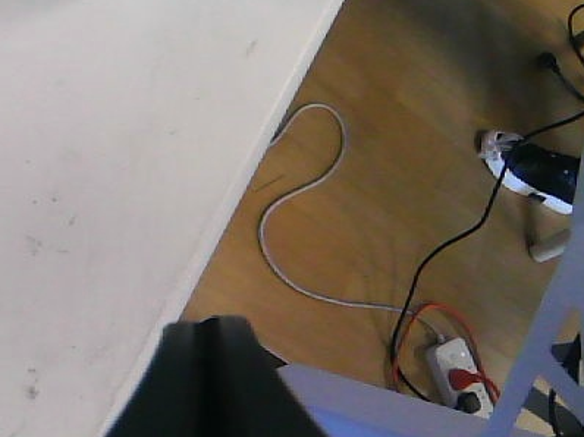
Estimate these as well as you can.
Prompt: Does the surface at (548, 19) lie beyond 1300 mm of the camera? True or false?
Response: True

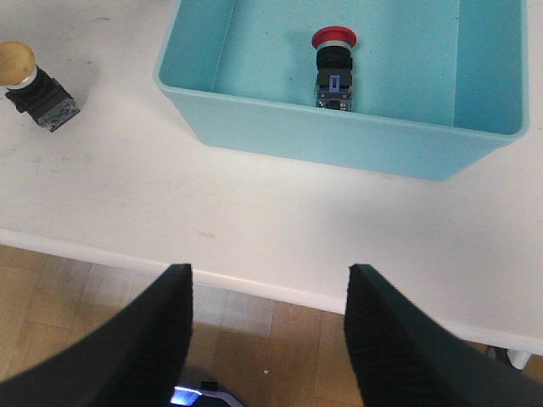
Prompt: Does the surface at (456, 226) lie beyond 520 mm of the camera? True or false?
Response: False

